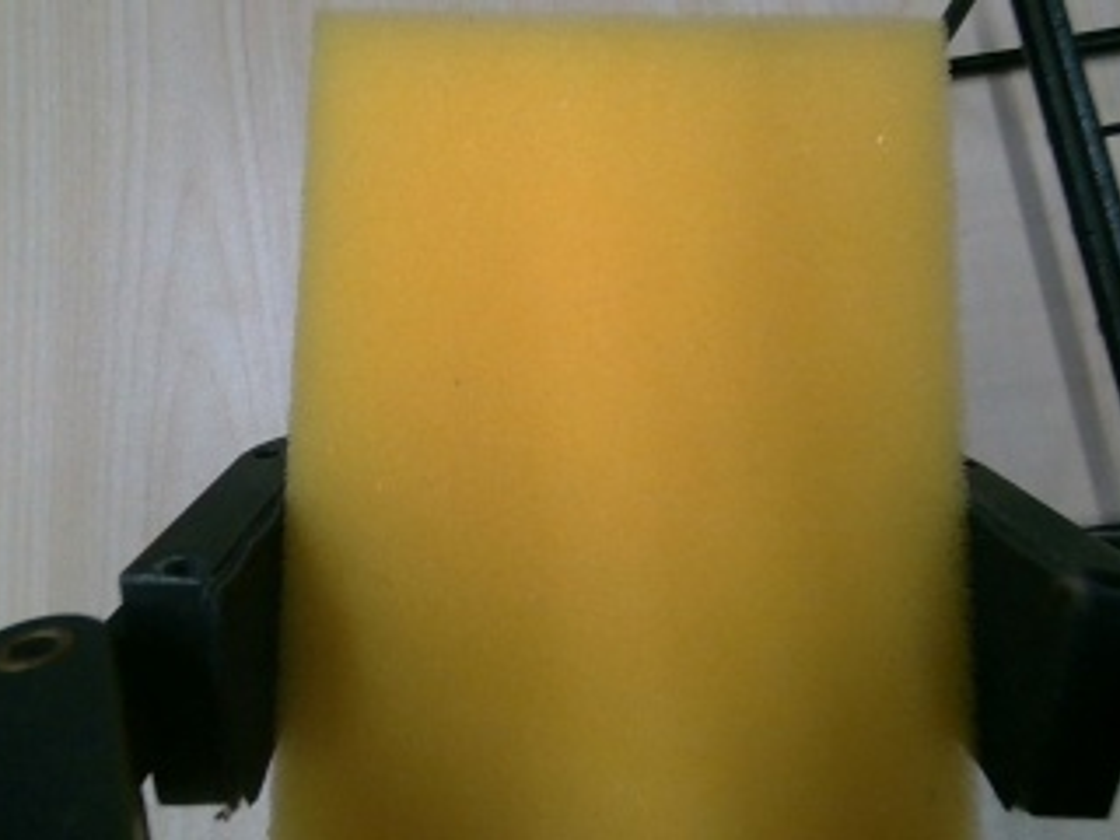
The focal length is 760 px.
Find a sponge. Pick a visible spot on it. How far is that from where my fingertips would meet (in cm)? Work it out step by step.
Where the fingertips would meet: pixel (583, 463), depth ≈ 11.2 cm
Sponge: pixel (624, 435), depth ≈ 7.1 cm
Ahead = object depth − fingertip depth = 7.1 − 11.2 = -4.1 cm
Right of the fingertips ≈ 0.1 cm
Down from the fingertips ≈ -0.5 cm
Distance = √(ahead² + right² + down²) = √((-4.1)² + 0.1² + (-0.5)²) = 4.1 cm
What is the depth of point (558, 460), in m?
0.071
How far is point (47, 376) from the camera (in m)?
0.173
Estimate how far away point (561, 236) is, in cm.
7.2
